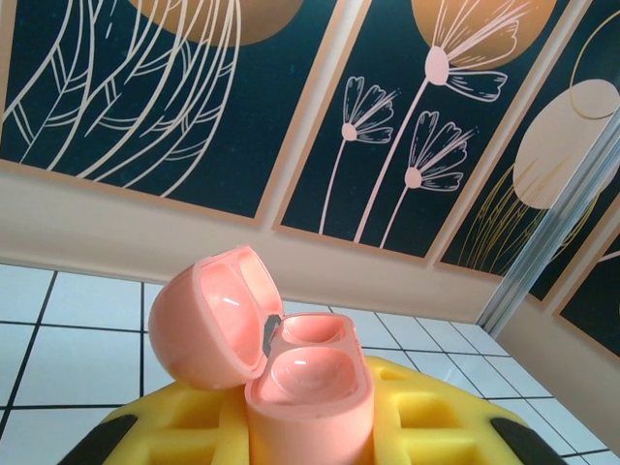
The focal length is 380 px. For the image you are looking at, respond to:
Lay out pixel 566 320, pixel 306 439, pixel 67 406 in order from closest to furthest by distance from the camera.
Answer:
1. pixel 306 439
2. pixel 67 406
3. pixel 566 320

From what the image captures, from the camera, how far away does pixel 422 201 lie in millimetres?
665

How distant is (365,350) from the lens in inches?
22.79

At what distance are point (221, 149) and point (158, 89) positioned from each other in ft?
0.34

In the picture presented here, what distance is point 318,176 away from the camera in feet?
1.88

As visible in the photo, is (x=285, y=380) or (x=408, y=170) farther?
(x=408, y=170)

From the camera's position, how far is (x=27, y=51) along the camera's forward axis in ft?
1.28

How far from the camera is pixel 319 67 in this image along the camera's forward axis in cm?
49.7

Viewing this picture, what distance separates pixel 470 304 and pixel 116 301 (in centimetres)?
71.6

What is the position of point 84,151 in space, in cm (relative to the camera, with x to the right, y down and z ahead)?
(-26.4, -9.8, 45.0)

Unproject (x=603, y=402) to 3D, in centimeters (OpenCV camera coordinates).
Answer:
(52.8, 30.0, 67.9)

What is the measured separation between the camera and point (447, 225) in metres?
0.71

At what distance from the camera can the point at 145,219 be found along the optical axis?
20.16 inches

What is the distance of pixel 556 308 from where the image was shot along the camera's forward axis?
0.78 m

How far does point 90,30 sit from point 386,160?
1.363ft

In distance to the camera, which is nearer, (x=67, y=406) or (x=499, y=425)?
(x=499, y=425)

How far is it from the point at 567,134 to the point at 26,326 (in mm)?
880

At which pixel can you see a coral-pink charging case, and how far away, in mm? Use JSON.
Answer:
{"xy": [308, 384], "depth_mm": 71}
